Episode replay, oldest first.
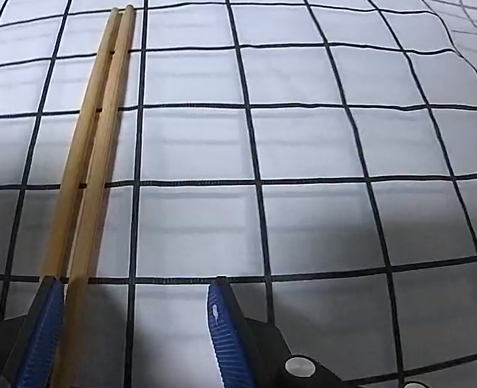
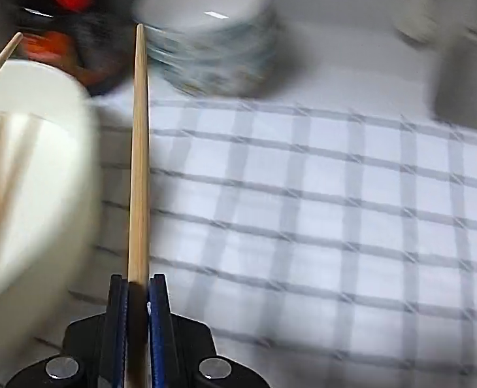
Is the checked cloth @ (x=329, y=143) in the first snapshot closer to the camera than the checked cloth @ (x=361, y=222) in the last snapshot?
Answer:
Yes.
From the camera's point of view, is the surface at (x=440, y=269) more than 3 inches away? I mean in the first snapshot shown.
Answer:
Yes.
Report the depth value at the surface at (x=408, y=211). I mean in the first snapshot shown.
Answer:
6.3 inches.
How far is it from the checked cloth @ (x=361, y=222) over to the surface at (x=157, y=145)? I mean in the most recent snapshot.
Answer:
7.0 inches.
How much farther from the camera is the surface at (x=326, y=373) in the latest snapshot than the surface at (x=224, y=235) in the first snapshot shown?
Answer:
3.0 inches.
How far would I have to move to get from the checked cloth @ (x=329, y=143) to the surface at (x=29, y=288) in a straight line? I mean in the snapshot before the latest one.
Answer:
5.3 inches.
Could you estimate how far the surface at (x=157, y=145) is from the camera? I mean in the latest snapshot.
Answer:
13.1 inches.
